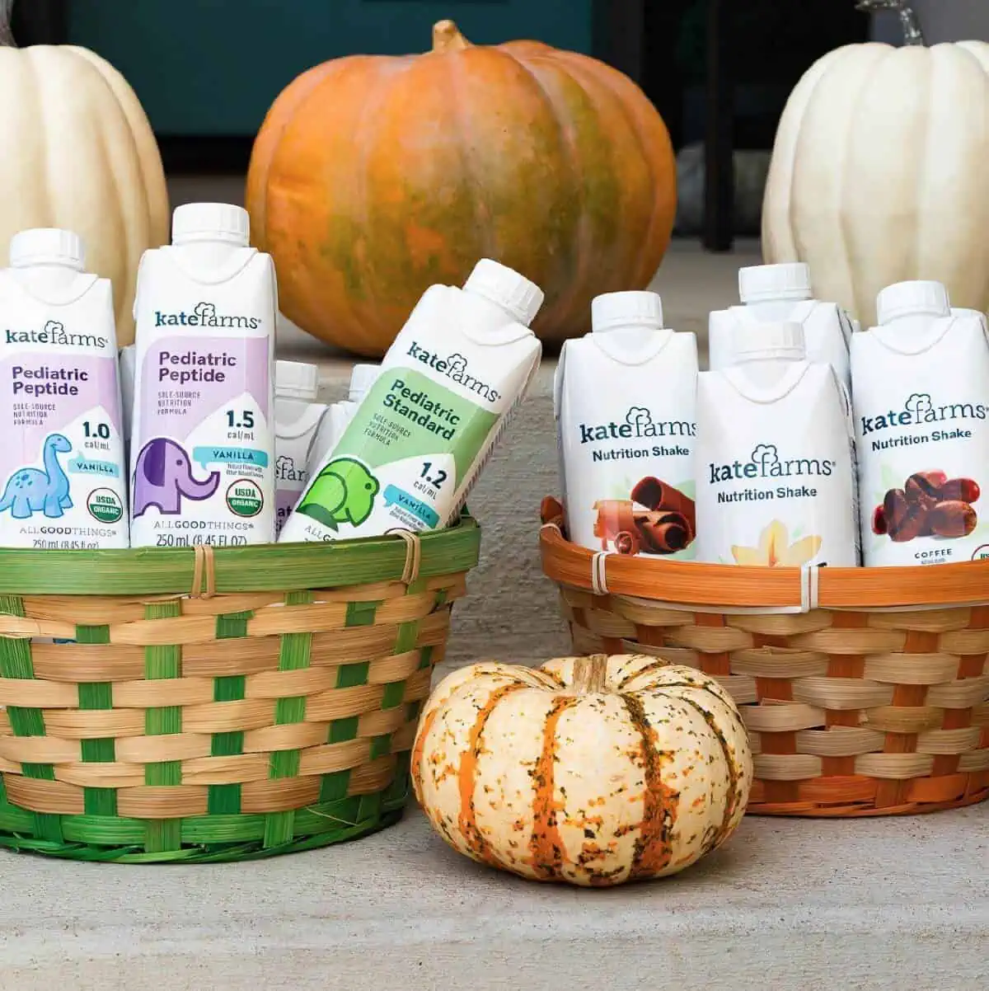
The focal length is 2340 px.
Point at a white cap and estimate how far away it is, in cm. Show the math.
Pixel: (505, 289)
Edges: (474, 270), (538, 309)
Size in the image = √((538 - 474)² + (309 - 270)²) = 75 px
Actual size ≈ 3.1 cm
Depth = focal length × actual size / size in the image = 2340 × 3.1 / 75 = 96.7 cm
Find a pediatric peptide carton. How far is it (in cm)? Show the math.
Pixel: (205, 387)
Edges: (199, 542), (208, 204)
Size in the image = √((208 - 199)² + (542 - 204)²) = 338 px
Actual size ≈ 13.6 cm
Depth = focal length × actual size / size in the image = 2340 × 13.6 / 338 = 94.2 cm
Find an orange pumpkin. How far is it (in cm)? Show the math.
Pixel: (458, 185)
Edges: (247, 205), (672, 163)
Size in the image = √((672 - 247)² + (205 - 163)²) = 427 px
Actual size ≈ 24.1 cm
Depth = focal length × actual size / size in the image = 2340 × 24.1 / 427 = 132.1 cm
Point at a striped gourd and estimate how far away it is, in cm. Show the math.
Pixel: (582, 768)
Edges: (412, 762), (752, 771)
Size in the image = √((752 - 412)² + (771 - 762)²) = 340 px
Actual size ≈ 13.0 cm
Depth = focal length × actual size / size in the image = 2340 × 13.0 / 340 = 89.5 cm
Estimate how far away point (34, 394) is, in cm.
93.3
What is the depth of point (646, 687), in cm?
93.2
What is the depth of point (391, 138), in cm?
130.2
